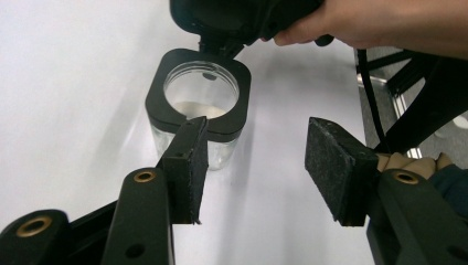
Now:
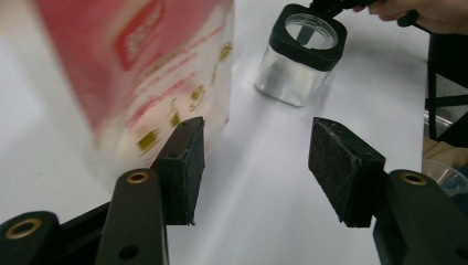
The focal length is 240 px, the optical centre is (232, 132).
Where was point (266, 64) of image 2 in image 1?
hidden
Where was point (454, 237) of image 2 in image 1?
on the gripper
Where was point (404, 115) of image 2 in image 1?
hidden
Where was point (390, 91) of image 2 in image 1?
hidden
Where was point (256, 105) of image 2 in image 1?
hidden
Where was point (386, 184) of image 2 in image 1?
on the gripper
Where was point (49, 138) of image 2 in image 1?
out of view
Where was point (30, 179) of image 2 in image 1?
out of view
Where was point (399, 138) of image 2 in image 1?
hidden
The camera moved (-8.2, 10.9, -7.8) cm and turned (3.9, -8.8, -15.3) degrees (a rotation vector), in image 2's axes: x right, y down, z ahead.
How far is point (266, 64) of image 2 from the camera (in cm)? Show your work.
Match in image 1: hidden, so can't triangulate
Estimated depth ≈ 26.2 cm
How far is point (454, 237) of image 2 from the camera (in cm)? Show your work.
Match in image 1: it moves with the camera, so can't triangulate
Estimated depth ≈ 5.0 cm
